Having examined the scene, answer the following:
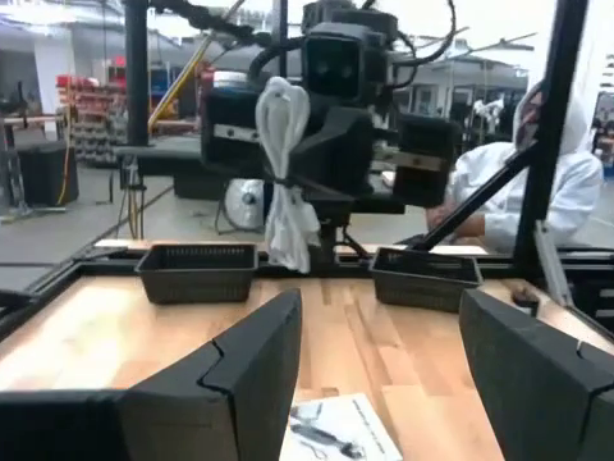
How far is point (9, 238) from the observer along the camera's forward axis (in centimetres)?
323.0

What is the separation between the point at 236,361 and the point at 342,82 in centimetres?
26.6

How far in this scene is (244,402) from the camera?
0.06 meters

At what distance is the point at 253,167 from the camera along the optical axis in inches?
12.68

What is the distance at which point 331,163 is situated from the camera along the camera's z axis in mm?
266

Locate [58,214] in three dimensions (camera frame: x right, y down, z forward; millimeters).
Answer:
(-2182, -141, 3846)

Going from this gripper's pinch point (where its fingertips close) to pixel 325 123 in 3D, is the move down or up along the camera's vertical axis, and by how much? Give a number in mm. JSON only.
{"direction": "up", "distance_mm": 89}

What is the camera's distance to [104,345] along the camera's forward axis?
470 mm

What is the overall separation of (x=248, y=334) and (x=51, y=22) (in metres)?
5.20

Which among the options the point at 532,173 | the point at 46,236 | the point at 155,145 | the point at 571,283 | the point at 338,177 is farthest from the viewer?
the point at 46,236

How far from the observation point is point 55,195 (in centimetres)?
388.0

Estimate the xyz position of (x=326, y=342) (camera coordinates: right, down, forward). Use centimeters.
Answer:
(2.4, 13.1, 48.4)

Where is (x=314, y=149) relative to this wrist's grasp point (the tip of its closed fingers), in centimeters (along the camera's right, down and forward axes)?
(-1.6, -6.8, 14.0)

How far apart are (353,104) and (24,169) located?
4.27 metres

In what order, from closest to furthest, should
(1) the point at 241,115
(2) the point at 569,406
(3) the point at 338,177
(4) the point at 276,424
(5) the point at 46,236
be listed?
(2) the point at 569,406 → (4) the point at 276,424 → (3) the point at 338,177 → (1) the point at 241,115 → (5) the point at 46,236

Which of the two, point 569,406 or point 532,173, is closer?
point 569,406

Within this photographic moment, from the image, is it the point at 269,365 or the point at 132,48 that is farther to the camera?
the point at 132,48

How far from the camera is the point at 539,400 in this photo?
2.63 inches

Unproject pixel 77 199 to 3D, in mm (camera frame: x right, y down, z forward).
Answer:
(-2257, -310, 4299)

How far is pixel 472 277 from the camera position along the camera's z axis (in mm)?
581

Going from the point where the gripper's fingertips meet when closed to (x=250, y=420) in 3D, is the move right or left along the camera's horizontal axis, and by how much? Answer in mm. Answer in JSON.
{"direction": "left", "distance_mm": 29}

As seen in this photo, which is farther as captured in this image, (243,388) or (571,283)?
(571,283)

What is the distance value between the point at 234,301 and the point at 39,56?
4772 millimetres

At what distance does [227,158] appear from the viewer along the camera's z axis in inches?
12.80

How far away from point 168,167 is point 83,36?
4.20 m

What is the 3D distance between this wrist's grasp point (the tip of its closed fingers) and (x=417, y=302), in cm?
48.6

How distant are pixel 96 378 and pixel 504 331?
16.93 inches
